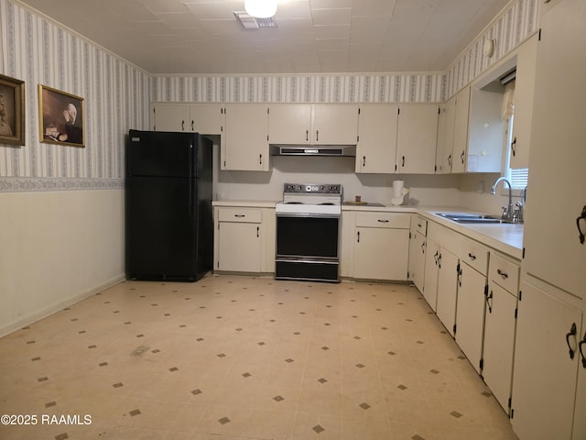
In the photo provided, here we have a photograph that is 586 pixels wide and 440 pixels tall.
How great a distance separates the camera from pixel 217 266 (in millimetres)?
4816

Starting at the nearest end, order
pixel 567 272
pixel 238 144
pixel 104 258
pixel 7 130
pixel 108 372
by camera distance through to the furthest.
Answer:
1. pixel 567 272
2. pixel 108 372
3. pixel 7 130
4. pixel 104 258
5. pixel 238 144

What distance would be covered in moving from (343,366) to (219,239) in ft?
8.70

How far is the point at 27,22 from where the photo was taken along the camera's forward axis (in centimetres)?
303

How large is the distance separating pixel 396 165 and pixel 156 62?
118 inches

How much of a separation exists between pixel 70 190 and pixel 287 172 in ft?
8.37

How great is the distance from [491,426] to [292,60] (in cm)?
372

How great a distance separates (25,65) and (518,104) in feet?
11.8

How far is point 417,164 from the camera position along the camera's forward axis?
4.68 metres

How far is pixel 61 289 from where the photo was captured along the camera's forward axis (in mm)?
3465

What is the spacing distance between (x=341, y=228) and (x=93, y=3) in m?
3.14

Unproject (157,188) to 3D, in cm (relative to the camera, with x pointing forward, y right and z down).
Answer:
(436, -149, -35)

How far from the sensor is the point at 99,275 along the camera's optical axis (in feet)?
13.2

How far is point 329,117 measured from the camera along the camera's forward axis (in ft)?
15.5

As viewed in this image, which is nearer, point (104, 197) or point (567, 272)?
point (567, 272)

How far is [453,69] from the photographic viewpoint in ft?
13.9

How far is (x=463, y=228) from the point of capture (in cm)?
260

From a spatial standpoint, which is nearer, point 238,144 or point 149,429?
point 149,429

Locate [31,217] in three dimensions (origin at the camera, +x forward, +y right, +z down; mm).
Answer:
(3096, -2055, -18)

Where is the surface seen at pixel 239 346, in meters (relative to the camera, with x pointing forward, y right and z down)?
(2.79, -0.38, 0.89)

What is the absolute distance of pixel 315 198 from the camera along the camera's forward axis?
4988 mm

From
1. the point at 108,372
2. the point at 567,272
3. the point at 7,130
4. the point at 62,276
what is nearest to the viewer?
the point at 567,272

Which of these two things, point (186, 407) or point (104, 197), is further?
point (104, 197)
